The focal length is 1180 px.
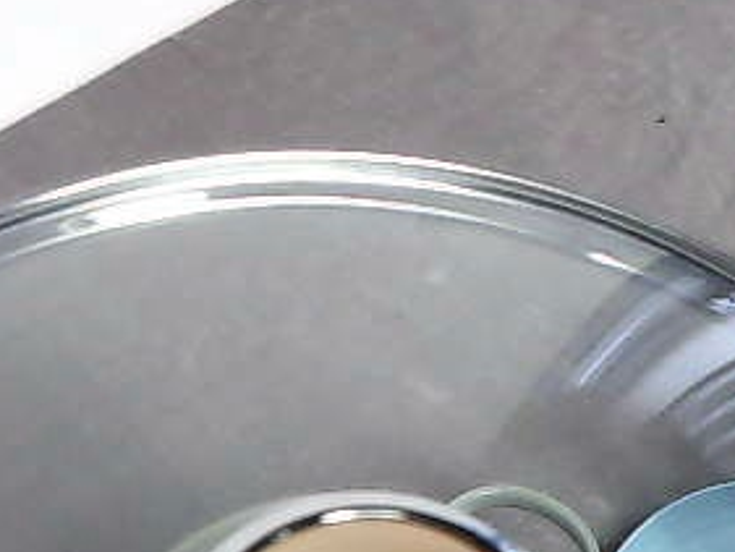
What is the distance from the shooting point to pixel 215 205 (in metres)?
0.220

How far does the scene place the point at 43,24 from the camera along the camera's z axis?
2.563 ft

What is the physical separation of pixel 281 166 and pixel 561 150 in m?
0.570

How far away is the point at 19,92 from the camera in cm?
79.8

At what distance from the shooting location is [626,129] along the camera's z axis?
77.6 centimetres

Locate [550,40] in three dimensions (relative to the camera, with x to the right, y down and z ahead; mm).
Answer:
(125, -160, 836)

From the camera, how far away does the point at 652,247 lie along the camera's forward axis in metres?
0.223

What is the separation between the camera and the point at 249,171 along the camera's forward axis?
217mm

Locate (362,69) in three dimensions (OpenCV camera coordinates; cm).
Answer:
(-0.4, -13.9, 82.7)

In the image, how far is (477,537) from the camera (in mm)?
115

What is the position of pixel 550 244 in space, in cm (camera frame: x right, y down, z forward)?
(3.5, -0.6, 22.8)

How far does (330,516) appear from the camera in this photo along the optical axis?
11.6cm

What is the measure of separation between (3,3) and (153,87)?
0.372ft

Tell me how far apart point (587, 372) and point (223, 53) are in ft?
2.092

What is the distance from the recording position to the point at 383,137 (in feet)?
2.560
